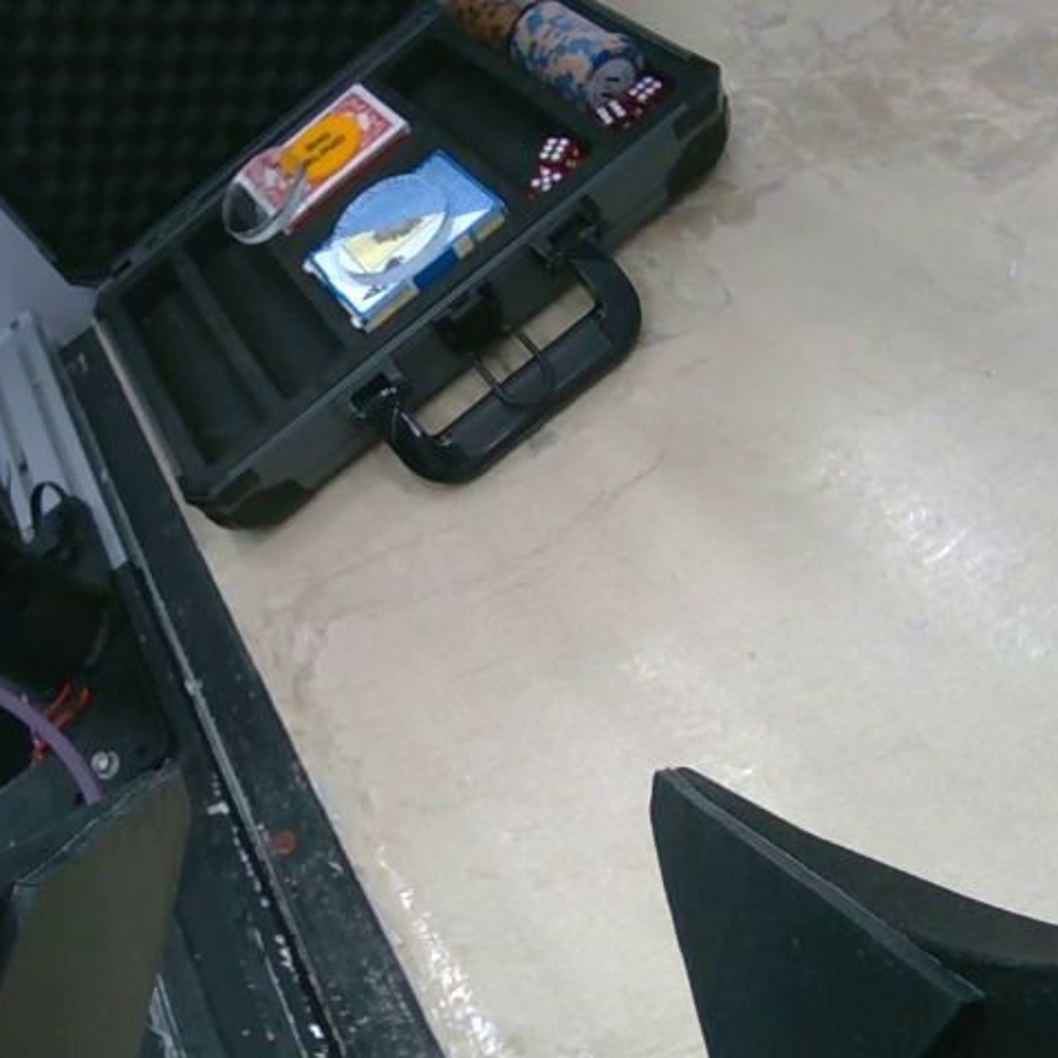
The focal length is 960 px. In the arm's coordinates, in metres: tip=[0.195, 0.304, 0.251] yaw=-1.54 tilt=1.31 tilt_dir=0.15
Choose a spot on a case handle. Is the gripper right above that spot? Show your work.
Case handle: pixel (446, 457)
Going straight down, the gripper lands at: (707, 965)
Error right in the picture ~ -0.083 m
Error up in the picture ~ 0.227 m
Picture right, in the arm's axes = (cos(yaw), sin(yaw)) = (cos(-1.54), sin(-1.54)) = (0.031, -1.000)
Picture up, in the arm's axes = (-sin(yaw), cos(yaw)) = (1.000, 0.031)
Move = error right * picture right + error up * picture up = -0.083 * (0.031, -1.000) + 0.227 * (1.000, 0.031) = (0.224, 0.090) m
New position = tip + move = (0.195, 0.304) + (0.224, 0.090) = (0.419, 0.394) m
Distance to move = sqrt(0.224**2 + 0.090**2) = 0.241 m
Lined up (within 0.02 m)? 0.241 >= 0.02, so no
